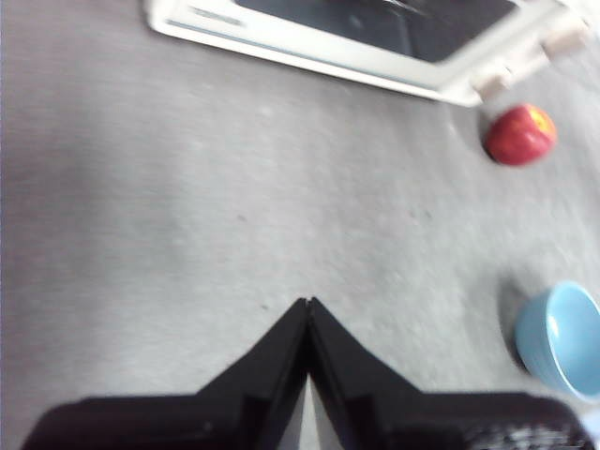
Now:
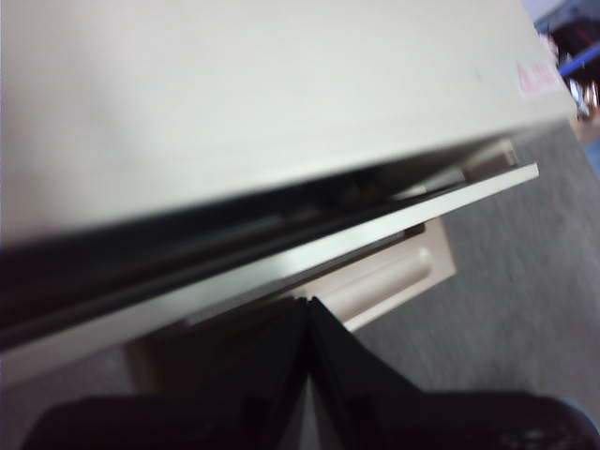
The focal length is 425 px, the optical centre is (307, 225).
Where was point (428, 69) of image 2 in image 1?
out of view
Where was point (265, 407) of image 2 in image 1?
on the gripper
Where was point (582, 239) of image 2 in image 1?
out of view
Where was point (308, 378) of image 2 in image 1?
on the gripper
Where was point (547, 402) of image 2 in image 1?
on the gripper
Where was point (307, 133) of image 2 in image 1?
out of view
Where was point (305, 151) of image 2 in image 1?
out of view
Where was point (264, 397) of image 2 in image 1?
on the gripper
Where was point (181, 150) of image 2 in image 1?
out of view
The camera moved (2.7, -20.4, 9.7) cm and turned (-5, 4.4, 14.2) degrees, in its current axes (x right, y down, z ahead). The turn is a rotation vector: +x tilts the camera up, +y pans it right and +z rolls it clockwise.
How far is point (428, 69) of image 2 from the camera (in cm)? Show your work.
In image 1: out of view, so can't triangulate
Depth by eye ≈ 18.3 cm
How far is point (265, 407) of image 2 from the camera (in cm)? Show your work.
In image 1: it moves with the camera, so can't triangulate
Depth by eye ≈ 7.2 cm
